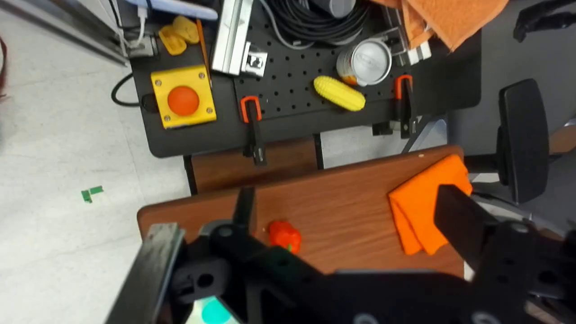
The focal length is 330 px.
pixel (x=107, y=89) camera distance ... 44 inches
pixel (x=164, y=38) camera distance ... 19 inches
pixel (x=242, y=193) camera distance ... 6 inches
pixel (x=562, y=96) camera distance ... 37 inches
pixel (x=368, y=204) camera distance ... 24 inches
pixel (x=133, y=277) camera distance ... 4 inches
